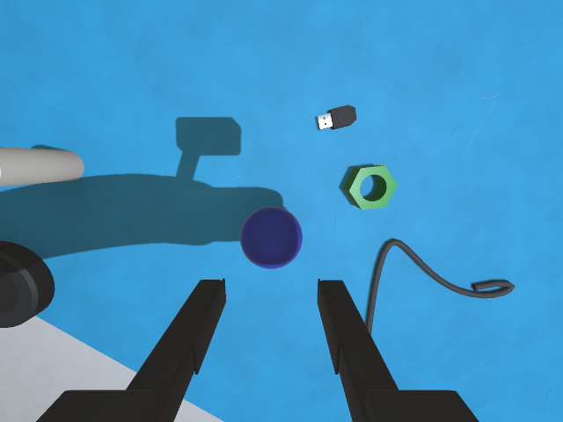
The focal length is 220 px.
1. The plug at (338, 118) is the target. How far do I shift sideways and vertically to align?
57 mm to the right, then 103 mm up.
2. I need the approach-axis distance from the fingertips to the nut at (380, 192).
Approximately 109 mm.
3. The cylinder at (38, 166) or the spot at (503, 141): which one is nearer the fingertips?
The cylinder at (38, 166).
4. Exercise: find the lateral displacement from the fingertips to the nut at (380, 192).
100 mm to the right.
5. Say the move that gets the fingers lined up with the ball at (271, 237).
3 mm to the left, then 6 mm up.
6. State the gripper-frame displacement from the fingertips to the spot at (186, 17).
75 mm to the left, then 184 mm up, then 117 mm forward.
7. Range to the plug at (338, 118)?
Approximately 199 mm.
